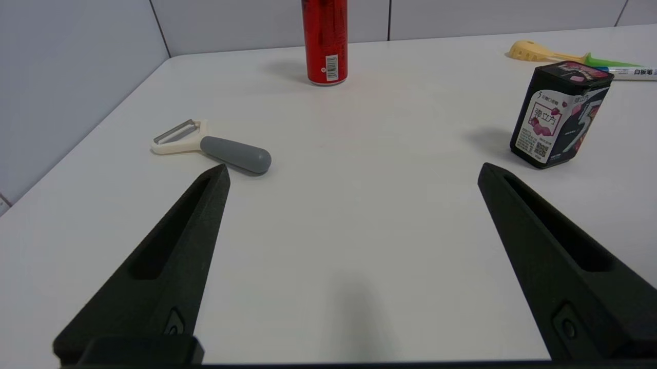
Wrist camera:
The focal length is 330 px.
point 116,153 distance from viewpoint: 35.9 centimetres.
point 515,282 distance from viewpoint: 21.2 centimetres.
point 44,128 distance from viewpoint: 34.1 centimetres.
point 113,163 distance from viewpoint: 34.5 centimetres.
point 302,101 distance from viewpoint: 42.8 centimetres.
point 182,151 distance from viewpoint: 35.5 centimetres.
